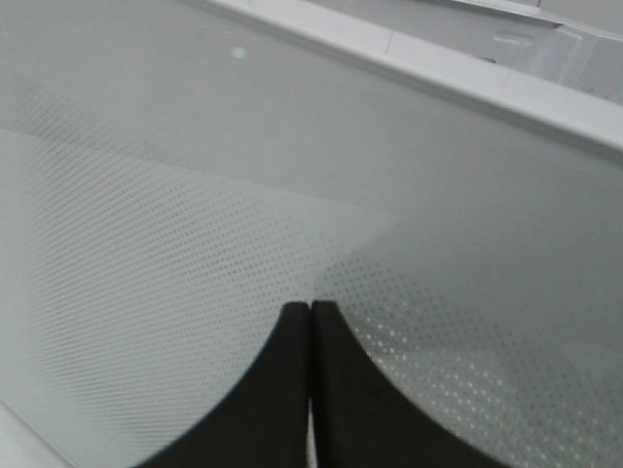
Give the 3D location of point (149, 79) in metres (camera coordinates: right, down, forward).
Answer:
(-0.045, -0.038, 0.137)

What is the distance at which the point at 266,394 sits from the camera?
0.077 meters

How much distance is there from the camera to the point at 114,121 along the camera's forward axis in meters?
0.149

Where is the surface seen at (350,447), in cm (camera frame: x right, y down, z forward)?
(0.5, 3.0, 6.2)

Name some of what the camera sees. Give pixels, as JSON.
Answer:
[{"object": "dotted door window", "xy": [195, 195]}]

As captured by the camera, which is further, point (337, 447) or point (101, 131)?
point (101, 131)

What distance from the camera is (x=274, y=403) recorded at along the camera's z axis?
7.5 cm

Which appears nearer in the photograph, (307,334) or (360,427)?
(360,427)

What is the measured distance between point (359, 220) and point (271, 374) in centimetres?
4.8

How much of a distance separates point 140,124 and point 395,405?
0.110m

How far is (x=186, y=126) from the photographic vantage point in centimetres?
13.6

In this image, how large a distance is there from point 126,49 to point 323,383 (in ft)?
0.353

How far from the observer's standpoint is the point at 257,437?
65mm

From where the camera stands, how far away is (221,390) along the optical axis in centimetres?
16.0

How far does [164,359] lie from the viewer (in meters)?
0.172

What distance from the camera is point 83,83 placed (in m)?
0.149

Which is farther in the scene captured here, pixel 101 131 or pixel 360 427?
pixel 101 131

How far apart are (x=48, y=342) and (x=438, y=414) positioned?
0.171 meters
